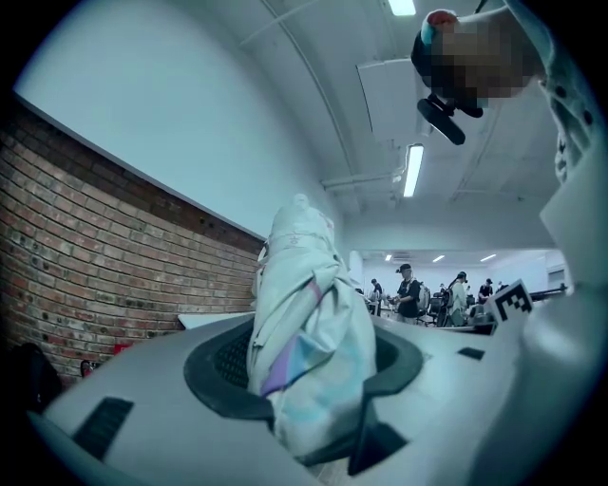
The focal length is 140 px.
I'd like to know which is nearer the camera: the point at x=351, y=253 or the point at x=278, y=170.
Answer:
the point at x=278, y=170
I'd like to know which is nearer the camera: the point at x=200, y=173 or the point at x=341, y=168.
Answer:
the point at x=200, y=173
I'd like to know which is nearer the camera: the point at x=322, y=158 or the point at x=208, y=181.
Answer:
the point at x=208, y=181
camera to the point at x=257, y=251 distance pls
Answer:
1.32 metres
